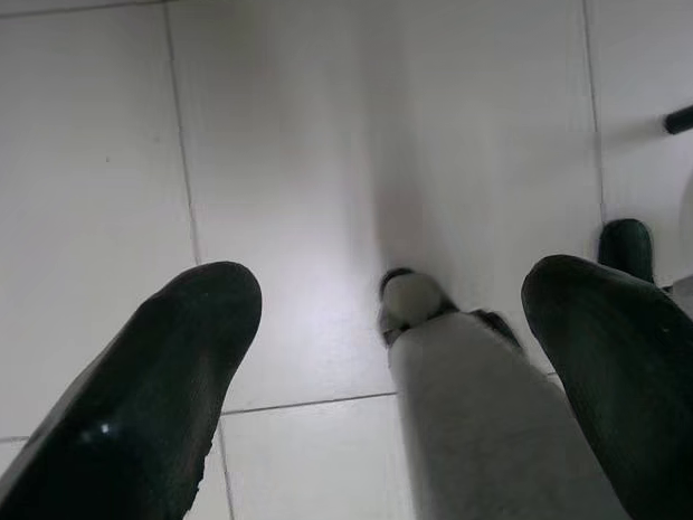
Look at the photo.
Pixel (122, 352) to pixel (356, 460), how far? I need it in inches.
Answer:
25.6
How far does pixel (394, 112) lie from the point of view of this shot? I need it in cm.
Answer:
61.6
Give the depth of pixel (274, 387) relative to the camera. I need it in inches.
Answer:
25.0
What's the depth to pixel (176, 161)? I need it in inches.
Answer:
24.4
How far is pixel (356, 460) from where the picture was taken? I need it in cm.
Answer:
65.3
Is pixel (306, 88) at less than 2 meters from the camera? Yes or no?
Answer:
yes
